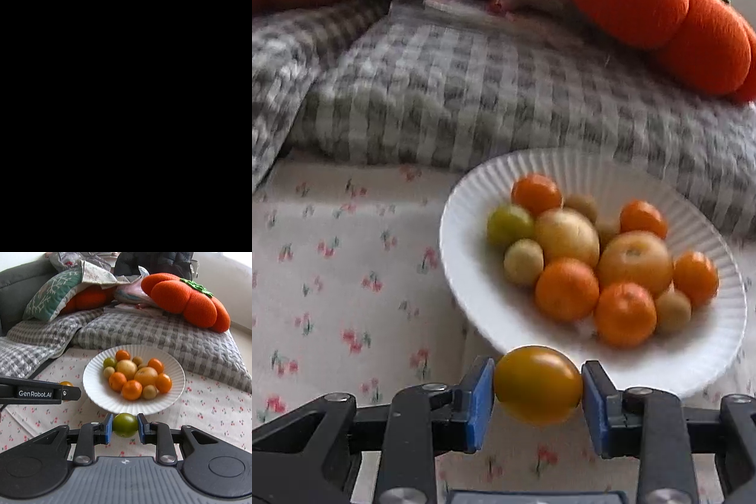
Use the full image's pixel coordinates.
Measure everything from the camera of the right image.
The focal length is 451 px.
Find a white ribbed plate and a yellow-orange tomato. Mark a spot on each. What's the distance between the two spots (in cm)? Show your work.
White ribbed plate: at (466, 239), depth ≈ 27.6 cm
Yellow-orange tomato: at (539, 384), depth ≈ 13.8 cm
Gap in the image plane ≈ 6.9 cm
Depth gap = 27.6 - 13.8 = 13.8 cm
Distance = √(gap in the image plane² + depth gap²) = √(6.9² + 13.8²) = 15.4 cm
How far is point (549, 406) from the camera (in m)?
0.14
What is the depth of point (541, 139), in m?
0.36
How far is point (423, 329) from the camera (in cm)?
26.6
